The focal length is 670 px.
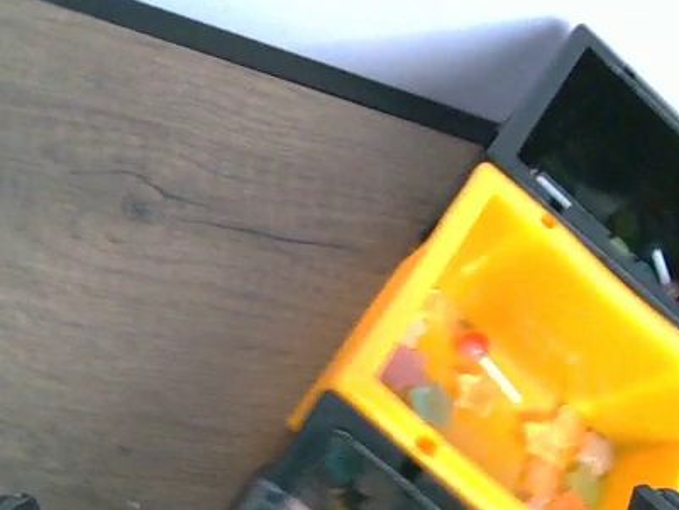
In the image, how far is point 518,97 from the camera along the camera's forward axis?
1.304ft

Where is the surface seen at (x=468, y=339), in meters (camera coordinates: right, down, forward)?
(0.061, 0.040, 0.314)

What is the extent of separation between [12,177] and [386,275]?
16.8cm

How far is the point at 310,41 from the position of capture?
36.3 cm

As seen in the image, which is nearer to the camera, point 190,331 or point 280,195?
point 190,331

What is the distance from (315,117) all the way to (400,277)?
0.118m

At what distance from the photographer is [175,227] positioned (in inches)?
11.14

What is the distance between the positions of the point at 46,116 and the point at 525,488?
0.266 meters

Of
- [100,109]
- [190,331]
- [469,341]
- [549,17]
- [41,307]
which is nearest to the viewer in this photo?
[41,307]

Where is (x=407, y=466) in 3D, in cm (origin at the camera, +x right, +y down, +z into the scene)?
(2.0, 6.3, 19.6)

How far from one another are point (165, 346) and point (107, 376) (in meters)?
0.025

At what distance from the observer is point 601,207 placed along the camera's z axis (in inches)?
15.28

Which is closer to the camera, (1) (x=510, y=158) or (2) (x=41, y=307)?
(2) (x=41, y=307)

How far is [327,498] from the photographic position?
252mm

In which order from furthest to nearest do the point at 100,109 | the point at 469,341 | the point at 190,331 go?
1. the point at 469,341
2. the point at 100,109
3. the point at 190,331

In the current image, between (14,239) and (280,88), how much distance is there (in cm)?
14.9

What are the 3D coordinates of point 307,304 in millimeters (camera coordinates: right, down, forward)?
(-14, 22, 295)

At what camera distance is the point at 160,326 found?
0.863 ft

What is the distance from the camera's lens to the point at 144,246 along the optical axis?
0.274 m

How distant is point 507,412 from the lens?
0.310 m

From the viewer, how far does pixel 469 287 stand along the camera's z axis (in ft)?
1.003

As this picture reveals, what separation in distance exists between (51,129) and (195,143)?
0.061 m
